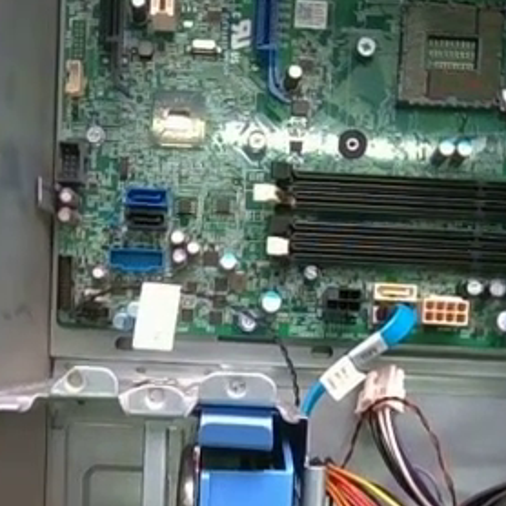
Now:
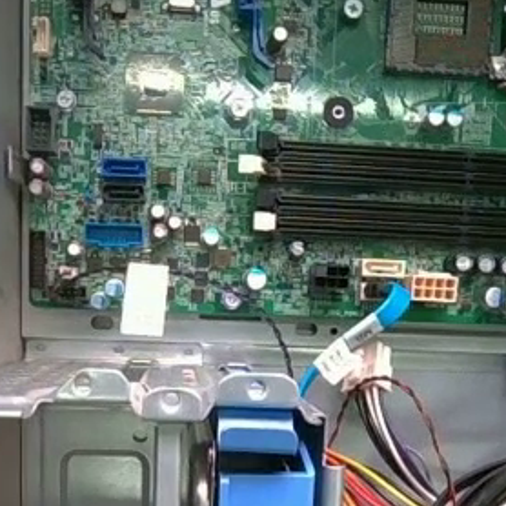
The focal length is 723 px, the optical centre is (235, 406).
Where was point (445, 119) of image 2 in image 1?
[456, 149]
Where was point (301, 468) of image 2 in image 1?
[281, 466]
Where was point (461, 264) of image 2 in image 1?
[472, 288]
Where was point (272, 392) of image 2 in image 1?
[251, 390]
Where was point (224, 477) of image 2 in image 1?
[205, 473]
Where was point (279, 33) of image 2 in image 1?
[294, 71]
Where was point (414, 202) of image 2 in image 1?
[425, 229]
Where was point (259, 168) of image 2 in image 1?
[273, 196]
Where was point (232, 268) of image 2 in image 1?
[248, 292]
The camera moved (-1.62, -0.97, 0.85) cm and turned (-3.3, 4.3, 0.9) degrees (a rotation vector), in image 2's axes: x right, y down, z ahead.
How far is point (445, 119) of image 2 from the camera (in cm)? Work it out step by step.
Same point in image 1: (456, 149)
Lens distortion: small
Corrected for the turn = (456, 149) rotated by (3.3, -4.3, -0.9) degrees = (398, 104)
Parallax in x = 398 - 445 = -47 px
Pixels from centre = 398 - 235 = 163 px
Depth = (focal length × move right - pixels from centre × move ahead) / parallax = (723 × (-1.62) - 163 × 0.85) / (-47) = (-1171.26 - 138.55) / (-47) = -1309.81 / (-47) = 27.9 cm
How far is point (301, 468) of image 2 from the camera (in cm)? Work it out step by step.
Same point in image 1: (281, 466)
Lens distortion: small
Corrected for the turn = (281, 466) rotated by (3.3, -4.3, -0.9) degrees = (227, 424)
Parallax in x = 227 - 301 = -74 px
Pixels from centre = 227 - 235 = -8 px
Depth = (focal length × move right - pixels from centre × move ahead) / parallax = (723 × (-1.62) - (-8) × 0.85) / (-74) = (-1171.26 - (-6.8)) / (-74) = -1164.46 / (-74) = 15.7 cm
